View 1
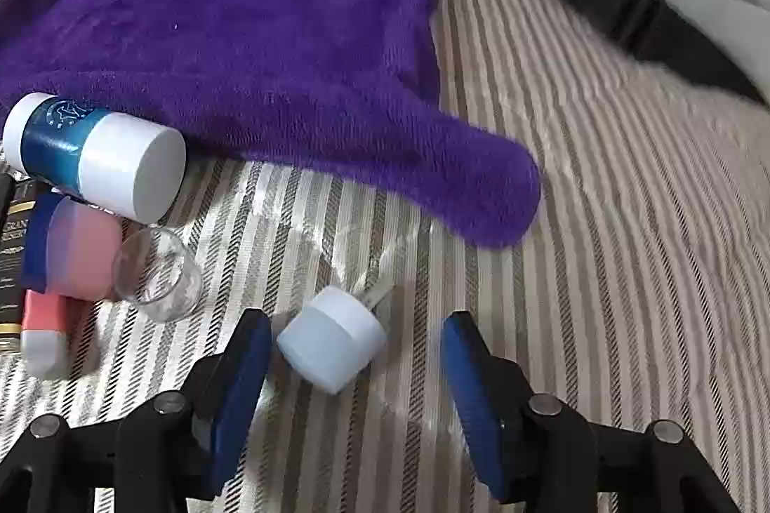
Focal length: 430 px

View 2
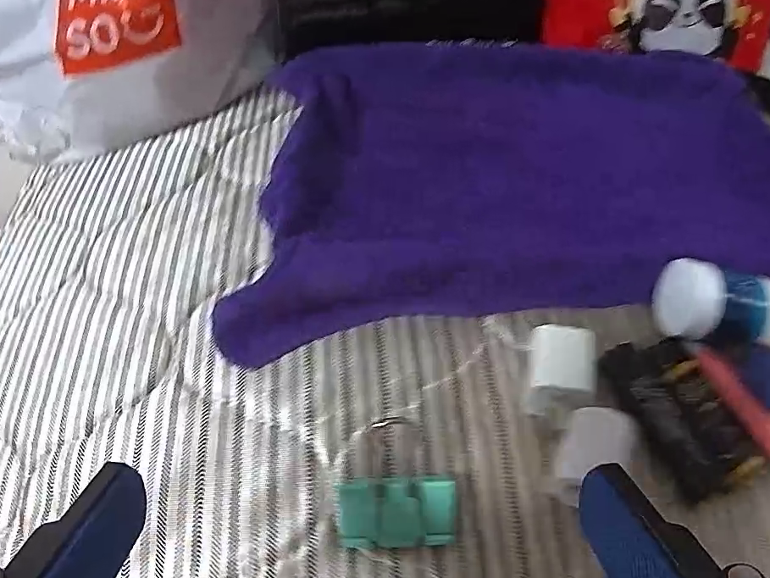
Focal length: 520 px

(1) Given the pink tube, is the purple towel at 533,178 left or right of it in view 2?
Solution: Left.
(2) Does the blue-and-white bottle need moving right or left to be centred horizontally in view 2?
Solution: Left.
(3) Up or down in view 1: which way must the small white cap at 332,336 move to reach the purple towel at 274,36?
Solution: Up.
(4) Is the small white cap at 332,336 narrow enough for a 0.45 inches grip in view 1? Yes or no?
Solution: No.
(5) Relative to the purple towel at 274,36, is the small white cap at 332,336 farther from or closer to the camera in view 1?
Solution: Closer.
